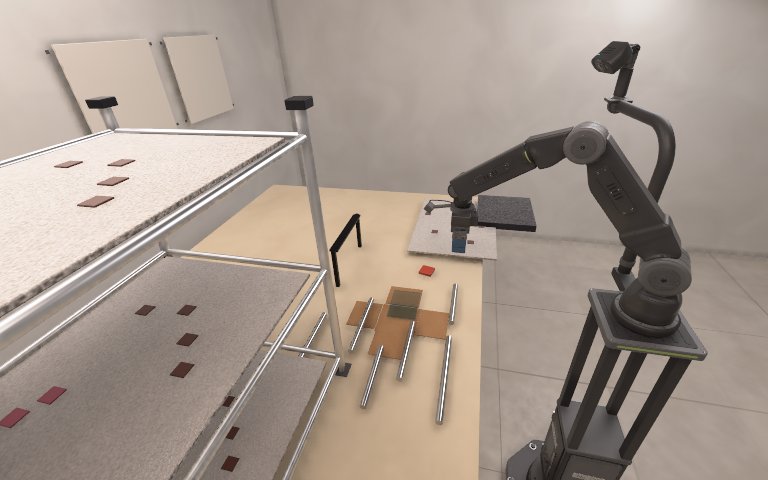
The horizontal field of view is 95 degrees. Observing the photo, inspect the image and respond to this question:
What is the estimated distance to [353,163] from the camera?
2.888 meters

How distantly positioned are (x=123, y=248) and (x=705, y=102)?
294.0 cm

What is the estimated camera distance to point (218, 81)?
1.949 m

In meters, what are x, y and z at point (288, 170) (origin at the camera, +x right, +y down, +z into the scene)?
(-0.765, -0.557, 2.850)

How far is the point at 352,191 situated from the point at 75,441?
5.249 ft

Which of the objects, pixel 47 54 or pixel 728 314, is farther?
pixel 728 314

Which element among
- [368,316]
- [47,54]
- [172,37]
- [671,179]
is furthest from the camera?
[671,179]

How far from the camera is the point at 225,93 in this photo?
2011 mm

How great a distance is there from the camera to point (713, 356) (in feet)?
5.957

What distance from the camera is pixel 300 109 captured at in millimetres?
586

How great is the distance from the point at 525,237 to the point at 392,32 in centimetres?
180.4

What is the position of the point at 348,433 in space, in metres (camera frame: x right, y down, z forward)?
(-0.080, 0.436, 0.802)

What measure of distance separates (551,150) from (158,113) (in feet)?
5.425

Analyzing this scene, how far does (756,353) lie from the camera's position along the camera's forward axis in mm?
1820

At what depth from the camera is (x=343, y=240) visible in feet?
4.012

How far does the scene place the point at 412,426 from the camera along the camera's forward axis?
809 millimetres

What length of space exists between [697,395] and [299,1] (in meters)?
3.144

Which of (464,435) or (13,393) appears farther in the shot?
(464,435)

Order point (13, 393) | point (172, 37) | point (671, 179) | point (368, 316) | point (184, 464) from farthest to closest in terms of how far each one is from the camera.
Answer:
point (671, 179), point (172, 37), point (368, 316), point (184, 464), point (13, 393)

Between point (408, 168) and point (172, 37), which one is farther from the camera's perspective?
point (408, 168)

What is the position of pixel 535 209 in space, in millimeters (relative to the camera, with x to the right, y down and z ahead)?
(1160, -234, 2724)

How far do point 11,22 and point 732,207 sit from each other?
12.325 ft

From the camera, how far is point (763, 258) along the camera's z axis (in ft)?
8.184
